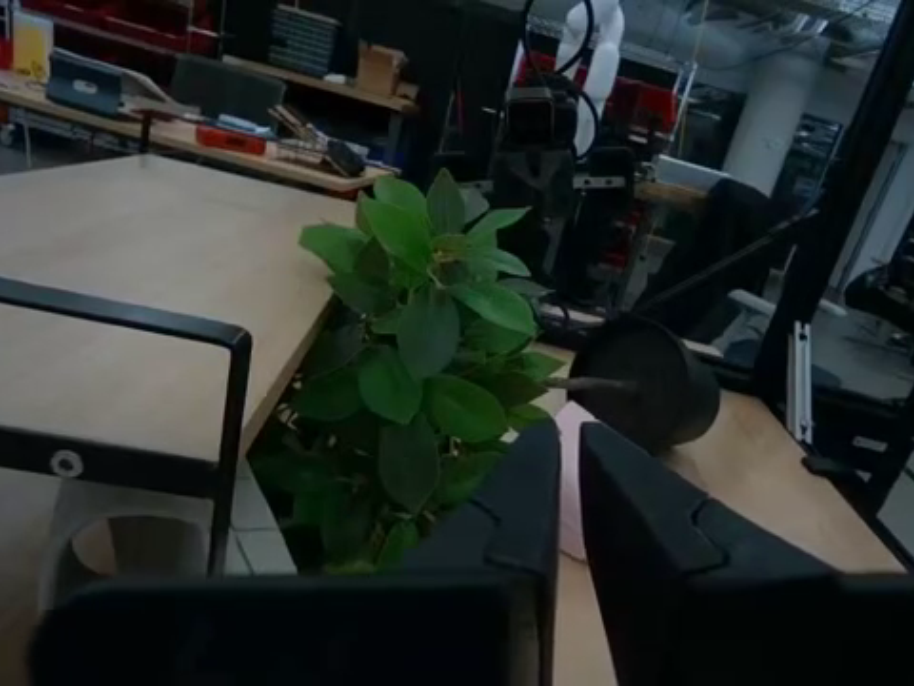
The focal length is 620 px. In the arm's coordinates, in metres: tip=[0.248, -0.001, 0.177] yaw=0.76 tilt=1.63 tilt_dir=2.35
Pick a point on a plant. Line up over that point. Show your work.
Plant: at (416, 387)
Going straight down, the gripper lands at: (500, 658)
Offset right in the picture ≈ -0.039 m
Offset up in the picture ≈ 0.153 m
Picture right, in the arm's axes = (cos(yaw), sin(yaw)) = (cos(0.76), sin(0.76)) = (0.725, 0.689)
Picture up, in the arm's axes = (-sin(yaw), cos(yaw)) = (-0.689, 0.725)
Move = offset right * picture right + offset up * picture up = -0.039 * (0.725, 0.689) + 0.153 * (-0.689, 0.725) = (-0.134, 0.084) m
Goal = tip + move = (0.248, -0.001) + (-0.134, 0.084) = (0.114, 0.083) m
Distance to move = sqrt((-0.134)^2 + 0.084^2) = 0.158 m
Lined up already (within 0.02 m)? 0.158 >= 0.02, so no
